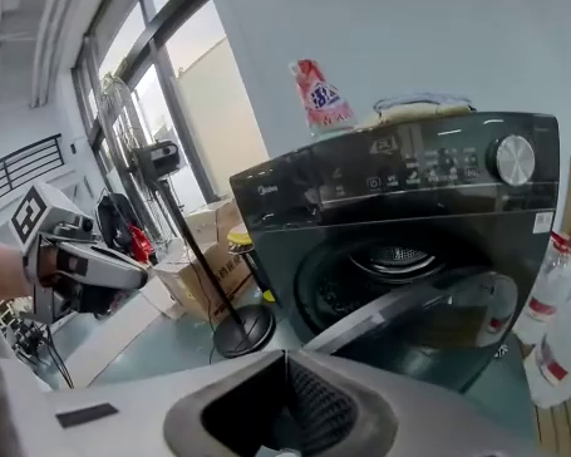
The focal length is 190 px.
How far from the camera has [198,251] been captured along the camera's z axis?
2.876 feet

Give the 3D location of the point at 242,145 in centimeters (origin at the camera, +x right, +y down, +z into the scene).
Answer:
(-35.1, -69.4, 150.9)

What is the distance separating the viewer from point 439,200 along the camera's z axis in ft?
0.71

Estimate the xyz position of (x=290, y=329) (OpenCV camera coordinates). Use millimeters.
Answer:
(27, 565, 969)

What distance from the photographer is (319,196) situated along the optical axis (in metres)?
0.31

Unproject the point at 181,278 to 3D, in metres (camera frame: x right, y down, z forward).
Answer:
(-0.637, 0.290, 1.046)

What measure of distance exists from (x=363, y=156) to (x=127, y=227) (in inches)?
117.95

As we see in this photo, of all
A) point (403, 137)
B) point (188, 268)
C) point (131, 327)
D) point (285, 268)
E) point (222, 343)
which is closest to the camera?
point (403, 137)

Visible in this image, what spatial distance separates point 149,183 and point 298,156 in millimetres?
724

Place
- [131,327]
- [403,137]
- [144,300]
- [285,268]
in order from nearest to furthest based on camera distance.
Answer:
1. [403,137]
2. [285,268]
3. [131,327]
4. [144,300]

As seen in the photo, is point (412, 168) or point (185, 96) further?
point (185, 96)

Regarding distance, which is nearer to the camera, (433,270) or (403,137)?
(403,137)

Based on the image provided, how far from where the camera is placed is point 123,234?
2125 mm

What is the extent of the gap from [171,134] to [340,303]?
7.285 feet

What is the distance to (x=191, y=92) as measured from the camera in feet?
4.85

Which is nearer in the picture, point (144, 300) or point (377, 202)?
point (377, 202)

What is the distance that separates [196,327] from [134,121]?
98.85 inches

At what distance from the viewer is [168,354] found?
1.02m

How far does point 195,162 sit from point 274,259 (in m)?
1.74

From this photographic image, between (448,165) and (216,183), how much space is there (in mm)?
1882

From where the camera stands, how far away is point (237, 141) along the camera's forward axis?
1510 mm

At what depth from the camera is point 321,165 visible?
284mm

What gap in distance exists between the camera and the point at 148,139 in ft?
6.30
